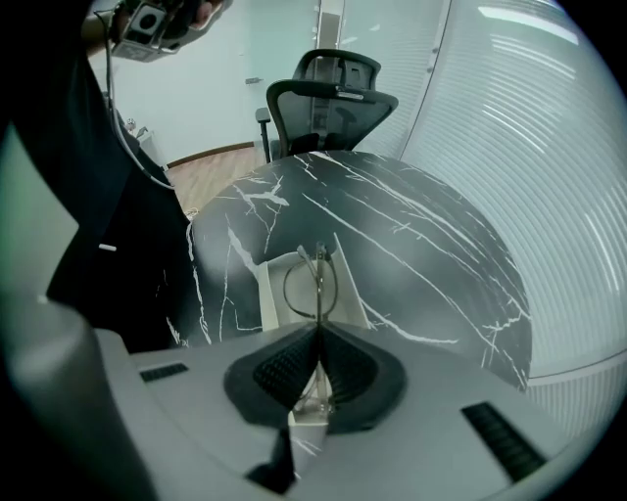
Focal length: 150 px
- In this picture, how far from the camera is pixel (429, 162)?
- Somewhere near 47 centimeters.
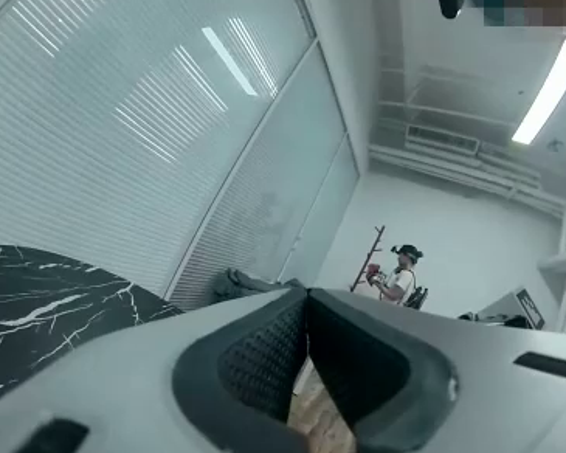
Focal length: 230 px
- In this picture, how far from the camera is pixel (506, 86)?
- Somewhere near 146 centimeters.
